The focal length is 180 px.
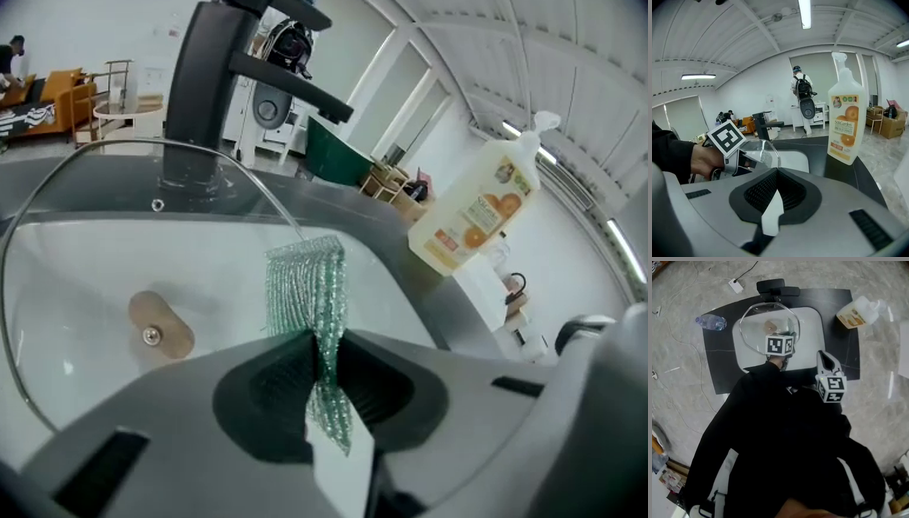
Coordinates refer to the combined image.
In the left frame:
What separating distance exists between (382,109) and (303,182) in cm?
333.6

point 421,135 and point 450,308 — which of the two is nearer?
point 450,308

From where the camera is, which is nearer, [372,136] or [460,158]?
[372,136]

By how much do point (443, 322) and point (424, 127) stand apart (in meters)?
4.259

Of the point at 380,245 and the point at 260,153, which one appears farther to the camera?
the point at 260,153

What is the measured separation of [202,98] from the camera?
3.30 inches

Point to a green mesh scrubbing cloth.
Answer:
(308,286)

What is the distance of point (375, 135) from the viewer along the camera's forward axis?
8.897 feet

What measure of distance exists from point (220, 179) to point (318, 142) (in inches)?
91.22

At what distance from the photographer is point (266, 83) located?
92 millimetres

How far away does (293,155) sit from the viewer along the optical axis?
2.413m

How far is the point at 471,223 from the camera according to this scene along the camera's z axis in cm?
20.9

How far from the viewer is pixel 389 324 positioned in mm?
188

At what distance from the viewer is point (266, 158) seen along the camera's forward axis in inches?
78.21

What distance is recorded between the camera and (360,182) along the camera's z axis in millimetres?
2572

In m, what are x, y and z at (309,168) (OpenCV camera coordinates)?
(-0.206, -1.251, 2.270)

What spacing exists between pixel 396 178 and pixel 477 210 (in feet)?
8.718

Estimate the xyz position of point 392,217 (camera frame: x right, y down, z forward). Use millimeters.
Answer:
(142, -85, 344)
